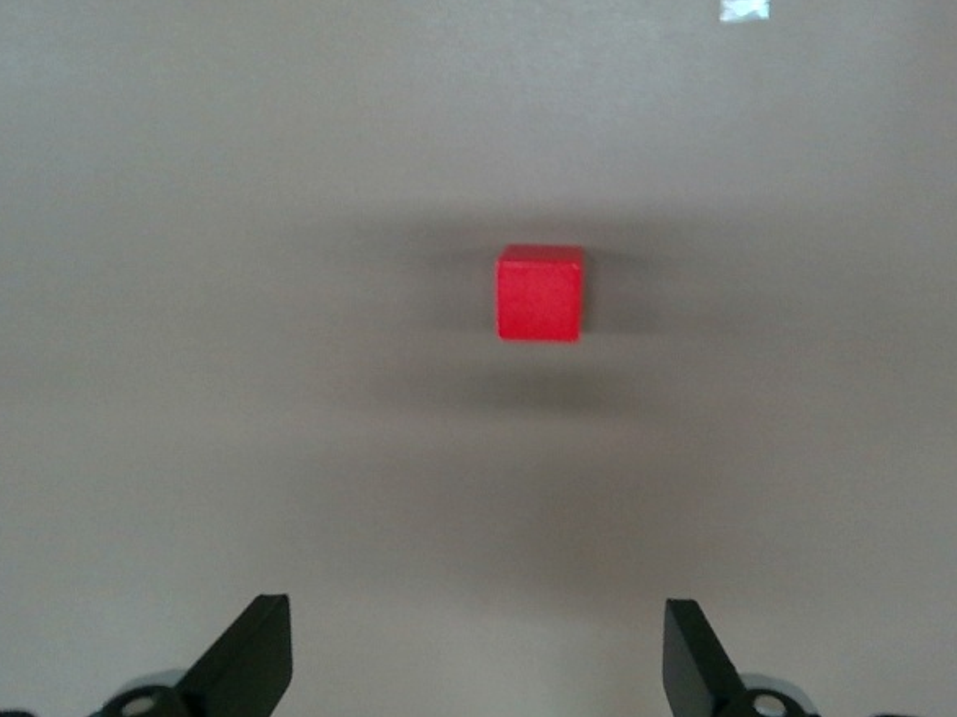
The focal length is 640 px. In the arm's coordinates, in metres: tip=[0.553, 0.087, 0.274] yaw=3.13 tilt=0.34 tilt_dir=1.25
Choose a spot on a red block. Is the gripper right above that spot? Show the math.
Red block: pixel (538, 276)
Spot straight below the gripper: (543, 323)
Error right in the picture ≈ -0.002 m
Error up in the picture ≈ 0.028 m
Picture right, in the arm's axes = (cos(yaw), sin(yaw)) = (cos(3.13), sin(3.13)) = (-1.000, 0.012)
Picture up, in the arm's axes = (-sin(yaw), cos(yaw)) = (-0.012, -1.000)
Move = error right * picture right + error up * picture up = -0.002 * (-1.000, 0.012) + 0.028 * (-0.012, -1.000) = (0.002, -0.028) m
New position = tip + move = (0.553, 0.087) + (0.002, -0.028) = (0.555, 0.059) m
Length of the move = sqrt(0.002^2 + (-0.028)^2) = 0.028 m
Lined up (within 0.02 m)? 0.028 >= 0.02, so no
